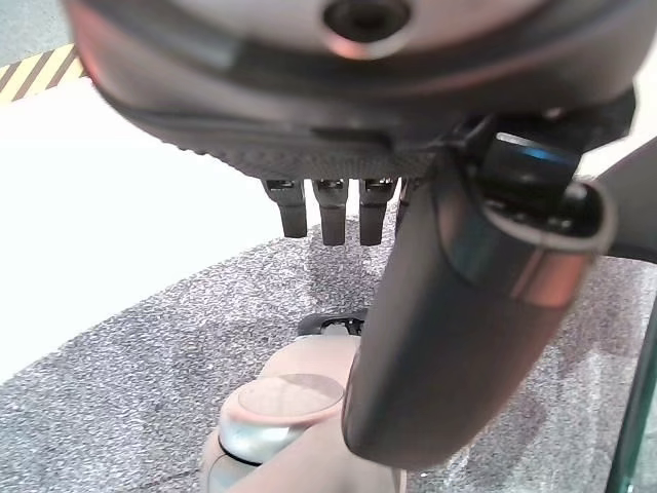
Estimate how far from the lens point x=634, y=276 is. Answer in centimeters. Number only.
51.6
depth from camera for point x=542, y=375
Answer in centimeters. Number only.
48.2
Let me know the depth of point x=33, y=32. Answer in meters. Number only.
0.516
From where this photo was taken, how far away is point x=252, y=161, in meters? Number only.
0.071
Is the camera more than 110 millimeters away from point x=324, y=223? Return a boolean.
true
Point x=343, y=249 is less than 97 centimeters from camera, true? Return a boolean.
true
